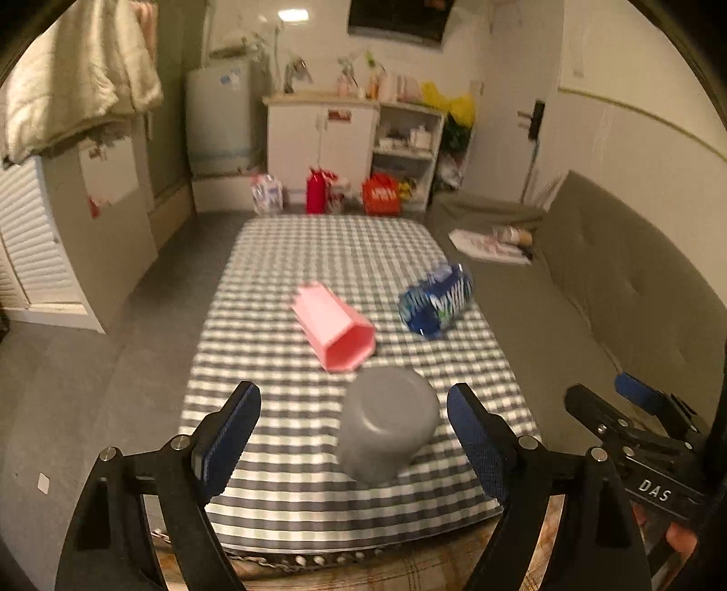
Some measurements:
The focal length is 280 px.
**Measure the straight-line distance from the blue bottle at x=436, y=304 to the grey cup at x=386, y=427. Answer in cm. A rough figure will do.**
19 centimeters

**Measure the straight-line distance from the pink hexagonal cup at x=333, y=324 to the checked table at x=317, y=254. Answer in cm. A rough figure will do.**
24 centimeters

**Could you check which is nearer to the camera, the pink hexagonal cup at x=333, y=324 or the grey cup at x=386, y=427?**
the grey cup

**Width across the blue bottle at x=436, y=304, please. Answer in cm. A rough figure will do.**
7 centimeters

